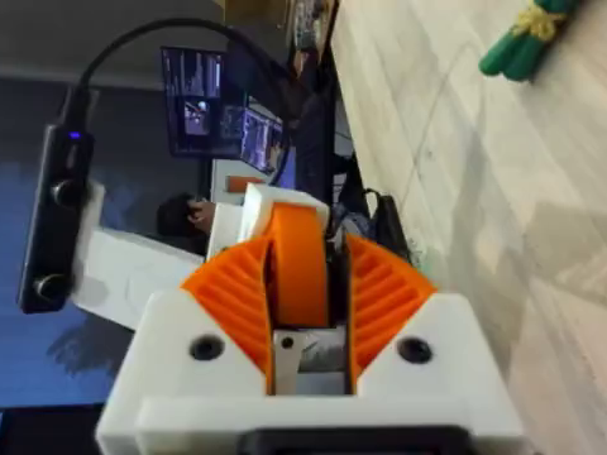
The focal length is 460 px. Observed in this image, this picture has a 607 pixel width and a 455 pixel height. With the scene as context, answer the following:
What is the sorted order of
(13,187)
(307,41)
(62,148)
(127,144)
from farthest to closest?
(127,144), (13,187), (307,41), (62,148)

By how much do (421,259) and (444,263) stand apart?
4.3 centimetres

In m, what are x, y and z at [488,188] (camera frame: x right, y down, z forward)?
(0.134, -0.028, 0.336)

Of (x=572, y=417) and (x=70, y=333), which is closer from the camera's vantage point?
(x=572, y=417)

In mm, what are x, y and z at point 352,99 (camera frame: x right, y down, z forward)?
(73, -192, 689)

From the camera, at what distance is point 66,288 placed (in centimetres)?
31.9

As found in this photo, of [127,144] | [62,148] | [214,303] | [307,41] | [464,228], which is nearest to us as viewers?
[214,303]

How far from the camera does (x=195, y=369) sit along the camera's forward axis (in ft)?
0.364

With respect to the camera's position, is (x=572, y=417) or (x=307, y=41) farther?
(x=307, y=41)

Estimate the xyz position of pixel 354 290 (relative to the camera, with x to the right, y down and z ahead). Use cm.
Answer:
(1.6, 1.9, 14.2)

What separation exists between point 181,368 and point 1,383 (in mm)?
2075

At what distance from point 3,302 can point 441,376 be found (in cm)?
221.4

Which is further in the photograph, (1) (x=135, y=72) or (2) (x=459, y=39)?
(1) (x=135, y=72)

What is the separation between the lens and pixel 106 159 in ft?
7.749

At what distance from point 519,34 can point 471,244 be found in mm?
152

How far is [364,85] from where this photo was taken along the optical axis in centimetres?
62.9

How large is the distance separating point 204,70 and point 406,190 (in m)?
1.436

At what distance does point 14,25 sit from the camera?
2.258 m

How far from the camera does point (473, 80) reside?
360 millimetres

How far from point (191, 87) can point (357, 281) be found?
69.44 inches

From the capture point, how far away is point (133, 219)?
224.2 centimetres

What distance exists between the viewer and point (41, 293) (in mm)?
307

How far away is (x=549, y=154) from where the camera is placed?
275 millimetres
